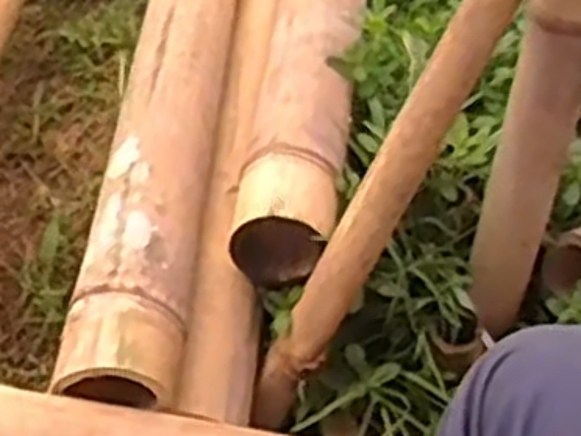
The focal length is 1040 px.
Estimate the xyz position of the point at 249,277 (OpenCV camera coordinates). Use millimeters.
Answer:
(-33, 48, 838)

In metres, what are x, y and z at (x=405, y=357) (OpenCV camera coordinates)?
(0.102, 0.124, 0.923)

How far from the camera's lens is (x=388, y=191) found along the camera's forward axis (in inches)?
29.84

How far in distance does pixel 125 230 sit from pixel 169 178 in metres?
0.065

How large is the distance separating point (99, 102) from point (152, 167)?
0.260 meters

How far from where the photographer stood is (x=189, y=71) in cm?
91.8

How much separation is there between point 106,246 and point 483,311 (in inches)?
14.15

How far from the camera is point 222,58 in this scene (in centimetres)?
96.9

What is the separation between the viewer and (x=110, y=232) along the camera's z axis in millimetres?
796

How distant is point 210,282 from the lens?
0.821m

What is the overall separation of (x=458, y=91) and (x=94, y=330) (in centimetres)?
30.0

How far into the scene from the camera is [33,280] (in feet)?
3.081

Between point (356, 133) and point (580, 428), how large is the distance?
43.2cm

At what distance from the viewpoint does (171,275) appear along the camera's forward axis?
0.774 meters

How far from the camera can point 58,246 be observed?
0.958 meters

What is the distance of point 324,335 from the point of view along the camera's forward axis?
0.801m

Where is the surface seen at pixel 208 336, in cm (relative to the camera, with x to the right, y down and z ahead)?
(-6.3, 9.1, 79.7)
